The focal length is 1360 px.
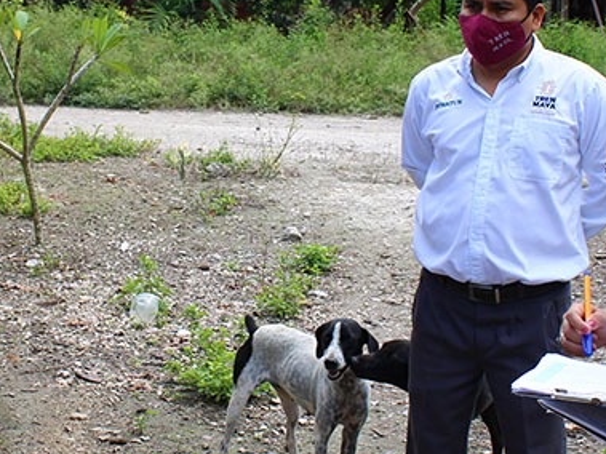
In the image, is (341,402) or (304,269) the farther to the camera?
(304,269)

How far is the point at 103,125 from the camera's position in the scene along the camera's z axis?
15924mm

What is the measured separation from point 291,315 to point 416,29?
1527 cm

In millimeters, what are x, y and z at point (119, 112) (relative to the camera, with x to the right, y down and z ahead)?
(-2370, -1473, 17425)

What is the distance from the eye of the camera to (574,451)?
21.3 ft

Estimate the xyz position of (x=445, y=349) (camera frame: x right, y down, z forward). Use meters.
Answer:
(0.48, 0.42, 4.67)

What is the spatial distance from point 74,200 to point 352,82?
29.0 ft

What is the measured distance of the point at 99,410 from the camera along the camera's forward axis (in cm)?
676

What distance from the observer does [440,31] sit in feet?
74.6

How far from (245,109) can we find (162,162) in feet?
17.0

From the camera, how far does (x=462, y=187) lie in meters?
4.55

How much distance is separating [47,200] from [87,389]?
13.1ft

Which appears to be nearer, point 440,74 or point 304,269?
point 440,74

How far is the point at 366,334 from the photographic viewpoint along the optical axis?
5.46 meters

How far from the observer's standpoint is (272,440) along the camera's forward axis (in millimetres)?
6570

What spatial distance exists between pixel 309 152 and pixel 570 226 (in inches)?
384

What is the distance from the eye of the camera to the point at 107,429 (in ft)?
21.4

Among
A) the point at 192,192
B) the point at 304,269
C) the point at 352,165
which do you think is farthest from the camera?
the point at 352,165

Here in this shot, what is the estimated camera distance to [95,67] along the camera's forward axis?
1879 centimetres

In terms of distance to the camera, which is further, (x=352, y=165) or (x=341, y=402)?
(x=352, y=165)

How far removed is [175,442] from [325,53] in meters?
14.8

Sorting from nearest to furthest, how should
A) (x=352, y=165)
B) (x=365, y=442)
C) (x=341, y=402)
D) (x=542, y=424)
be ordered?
1. (x=542, y=424)
2. (x=341, y=402)
3. (x=365, y=442)
4. (x=352, y=165)

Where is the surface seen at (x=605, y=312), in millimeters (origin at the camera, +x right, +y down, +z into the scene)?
(741, 210, 3394)
